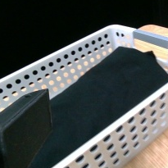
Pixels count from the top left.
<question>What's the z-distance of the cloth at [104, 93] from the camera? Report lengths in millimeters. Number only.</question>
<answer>259</answer>
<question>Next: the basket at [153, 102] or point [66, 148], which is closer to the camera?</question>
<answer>basket at [153, 102]</answer>
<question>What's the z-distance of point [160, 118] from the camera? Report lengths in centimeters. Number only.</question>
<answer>19.8</answer>
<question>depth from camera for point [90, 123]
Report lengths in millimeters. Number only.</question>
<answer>229</answer>
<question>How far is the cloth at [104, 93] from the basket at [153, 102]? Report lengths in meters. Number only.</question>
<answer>0.091</answer>
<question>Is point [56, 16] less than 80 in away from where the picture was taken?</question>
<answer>yes</answer>
